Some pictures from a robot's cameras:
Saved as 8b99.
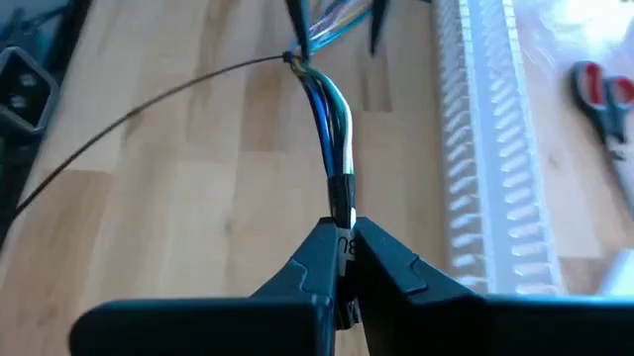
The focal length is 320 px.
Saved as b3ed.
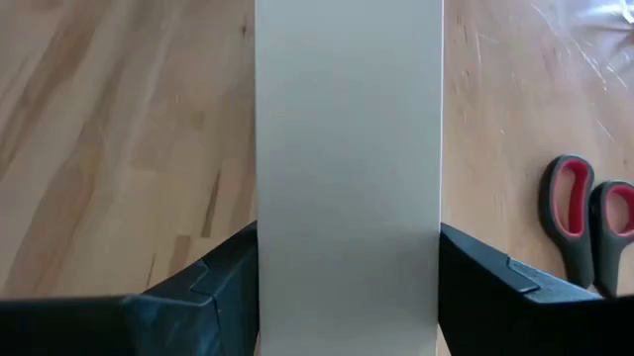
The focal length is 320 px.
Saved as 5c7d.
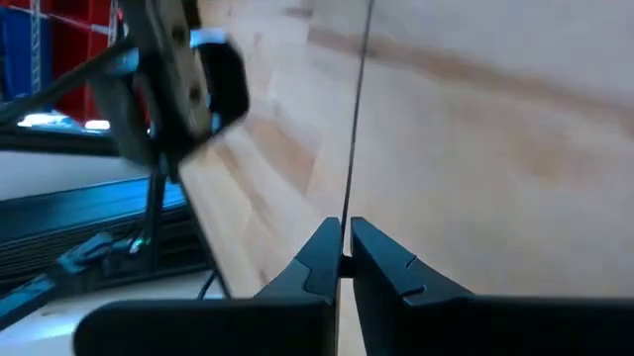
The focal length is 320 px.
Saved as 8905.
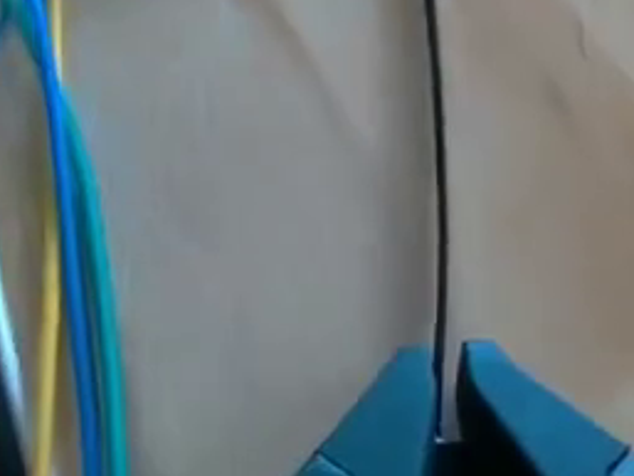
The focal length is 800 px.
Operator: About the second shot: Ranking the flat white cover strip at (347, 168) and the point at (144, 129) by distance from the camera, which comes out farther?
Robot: The point at (144, 129) is the more distant one.
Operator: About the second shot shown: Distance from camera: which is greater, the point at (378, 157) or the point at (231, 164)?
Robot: The point at (231, 164) is further away.
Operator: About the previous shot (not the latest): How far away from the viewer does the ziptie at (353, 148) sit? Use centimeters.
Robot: Looks like 15.7 cm.
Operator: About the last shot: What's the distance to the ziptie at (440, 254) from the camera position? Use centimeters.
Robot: Its depth is about 10.7 cm.
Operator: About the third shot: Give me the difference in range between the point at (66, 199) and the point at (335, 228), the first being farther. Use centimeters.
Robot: It's 232.3 cm farther away.
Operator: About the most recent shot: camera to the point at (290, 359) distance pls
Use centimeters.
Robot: About 10.4 cm.
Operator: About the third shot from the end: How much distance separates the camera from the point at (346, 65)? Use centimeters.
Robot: About 8.4 cm from the camera.
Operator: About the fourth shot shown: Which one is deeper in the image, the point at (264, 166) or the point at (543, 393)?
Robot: The point at (264, 166), I'd say.
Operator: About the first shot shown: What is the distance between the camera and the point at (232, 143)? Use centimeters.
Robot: Roughly 25.6 cm from the viewpoint.
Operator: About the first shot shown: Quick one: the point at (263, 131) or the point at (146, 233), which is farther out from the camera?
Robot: The more distant is the point at (263, 131).
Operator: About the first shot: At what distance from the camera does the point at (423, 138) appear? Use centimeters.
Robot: Somewhere near 28.6 cm.
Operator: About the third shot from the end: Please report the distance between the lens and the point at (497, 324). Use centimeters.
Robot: Roughly 6.5 cm from the viewpoint.
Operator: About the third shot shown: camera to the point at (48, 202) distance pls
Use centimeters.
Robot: Its depth is about 235.0 cm.
